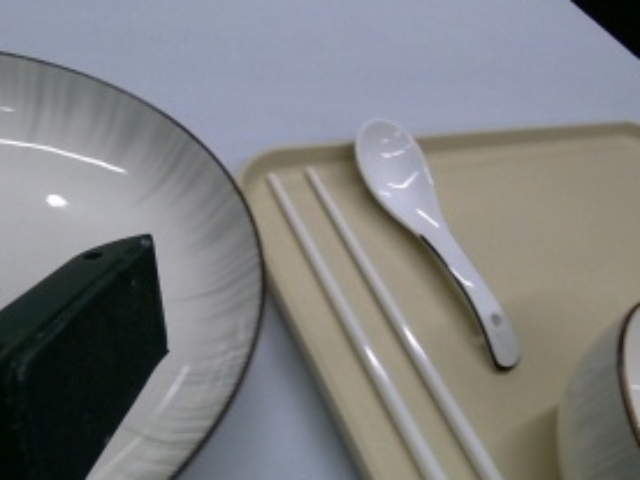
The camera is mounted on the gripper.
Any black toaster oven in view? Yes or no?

no

